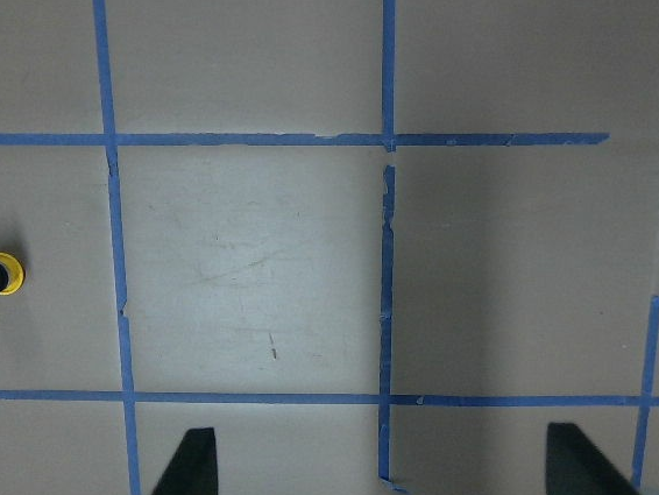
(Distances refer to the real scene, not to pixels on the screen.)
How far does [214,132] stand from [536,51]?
0.914 feet

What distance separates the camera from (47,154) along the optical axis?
47.5 cm

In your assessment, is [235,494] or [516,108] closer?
[516,108]

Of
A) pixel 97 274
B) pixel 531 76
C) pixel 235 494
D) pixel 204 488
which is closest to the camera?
pixel 204 488

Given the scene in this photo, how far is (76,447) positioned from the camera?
53.0 centimetres

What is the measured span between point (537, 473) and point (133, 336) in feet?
1.331

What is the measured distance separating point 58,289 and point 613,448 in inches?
21.27

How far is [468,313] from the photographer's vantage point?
1.609 feet

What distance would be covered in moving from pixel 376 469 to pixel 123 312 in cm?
28.2

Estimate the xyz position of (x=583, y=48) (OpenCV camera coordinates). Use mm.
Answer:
(211, -165, 443)

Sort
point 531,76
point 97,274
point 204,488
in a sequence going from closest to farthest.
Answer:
point 204,488 → point 531,76 → point 97,274

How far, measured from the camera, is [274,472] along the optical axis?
528mm

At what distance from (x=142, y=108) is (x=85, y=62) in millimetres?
60

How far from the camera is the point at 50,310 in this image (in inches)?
19.82

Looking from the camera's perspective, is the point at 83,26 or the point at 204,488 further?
the point at 83,26

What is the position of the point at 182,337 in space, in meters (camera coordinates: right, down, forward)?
(-0.137, 0.083, 0.504)

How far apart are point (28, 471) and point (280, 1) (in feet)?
1.653

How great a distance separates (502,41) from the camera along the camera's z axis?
17.49 inches

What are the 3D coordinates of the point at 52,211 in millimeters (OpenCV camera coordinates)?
(-247, -32, 485)

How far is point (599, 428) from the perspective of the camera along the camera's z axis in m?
0.507

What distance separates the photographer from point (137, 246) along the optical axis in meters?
0.489

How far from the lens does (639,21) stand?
1.434ft

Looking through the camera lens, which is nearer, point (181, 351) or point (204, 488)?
point (204, 488)
